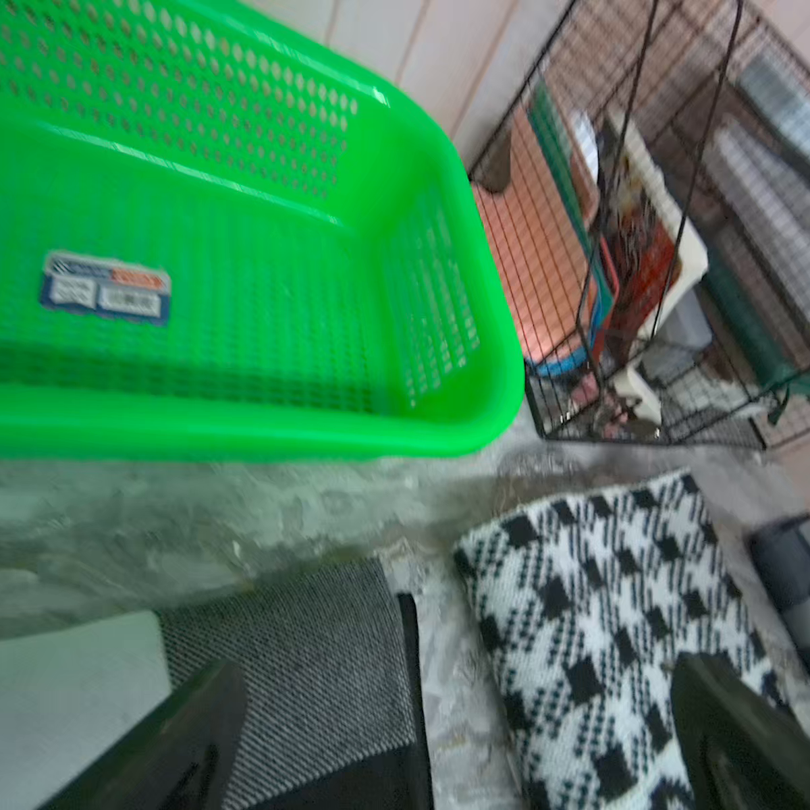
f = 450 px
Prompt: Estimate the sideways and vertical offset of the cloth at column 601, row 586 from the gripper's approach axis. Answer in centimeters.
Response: To line the gripper up with the cloth at column 601, row 586 in its own frame, it should move 8.8 cm right and 12.8 cm down.

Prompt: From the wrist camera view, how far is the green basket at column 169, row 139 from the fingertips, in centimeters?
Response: It's 34.1 cm.

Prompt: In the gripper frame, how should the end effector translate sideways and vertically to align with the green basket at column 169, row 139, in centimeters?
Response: The gripper should go 18.3 cm left and 10.3 cm up.

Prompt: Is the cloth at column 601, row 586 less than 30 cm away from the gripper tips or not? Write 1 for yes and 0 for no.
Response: 1

